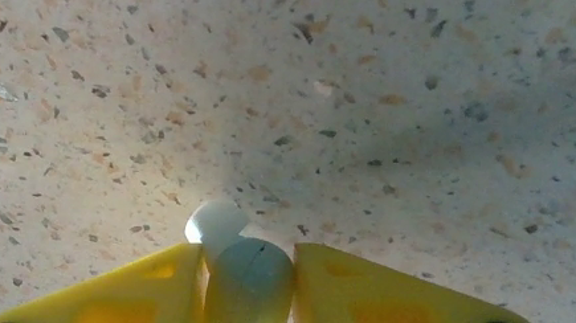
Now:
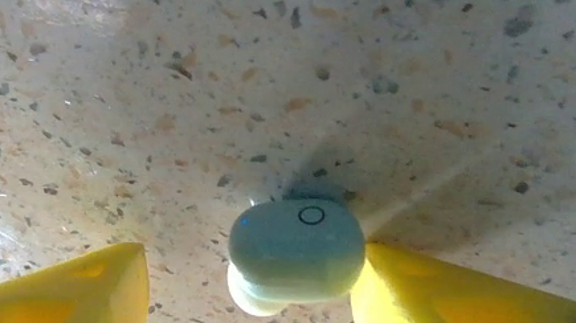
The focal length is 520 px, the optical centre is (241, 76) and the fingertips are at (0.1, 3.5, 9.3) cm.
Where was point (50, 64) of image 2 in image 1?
out of view
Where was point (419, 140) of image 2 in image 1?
[474, 165]
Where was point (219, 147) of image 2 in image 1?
[297, 111]
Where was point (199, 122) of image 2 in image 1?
[293, 83]
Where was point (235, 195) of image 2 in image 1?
[285, 156]
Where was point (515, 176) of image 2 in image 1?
[532, 219]
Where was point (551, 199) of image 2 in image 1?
[548, 244]
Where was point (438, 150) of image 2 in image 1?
[486, 178]
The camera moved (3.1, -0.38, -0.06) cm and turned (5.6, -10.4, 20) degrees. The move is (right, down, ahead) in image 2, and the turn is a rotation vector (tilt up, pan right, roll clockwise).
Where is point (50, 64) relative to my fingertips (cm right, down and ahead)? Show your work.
Same point in image 1: out of view, so can't triangulate
Depth by eye ≈ 8.1 cm
Right of the camera = (x - centre x) · depth / focal length = (50 - 241) · 8.1 / 520 = -3.0 cm
Down from the camera = (y - centre y) · depth / focal length = (64 - 76) · 8.1 / 520 = -0.2 cm
Offset = (right, down, depth) - fingertips = (-3.0, -0.2, 8.1) - (0.1, 3.5, 9.3) = (-3.1, -3.7, -1.2) cm
Is that point where the fingertips would close? no
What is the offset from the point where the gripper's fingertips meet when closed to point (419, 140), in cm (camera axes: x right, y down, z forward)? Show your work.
Same point in image 1: (474, 165)
Lens distortion: small
With the camera's turn undone = (474, 165) rotated by (-5.6, 10.4, -20) degrees = (631, 116)
Disparity in x = 631 - 419 = 212 px
Pixels from centre = 631 - 241 = 390 px
Depth = (focal length · move right - pixels from centre · move ahead) / disparity = (520 · 3.1 - 390 · (-0.06)) / 212 = (1612 - (-23.4)) / 212 = 1635.4 / 212 = 7.7 cm
Right of the camera = (x - centre x) · depth / focal length = (419 - 241) · 7.7 / 520 = 2.6 cm
Down from the camera = (y - centre y) · depth / focal length = (140 - 76) · 7.7 / 520 = 0.9 cm
Offset = (right, down, depth) - fingertips = (2.6, 0.9, 7.7) - (0.1, 3.5, 9.3) = (2.5, -2.6, -1.6) cm
Is that point where the fingertips would close? no
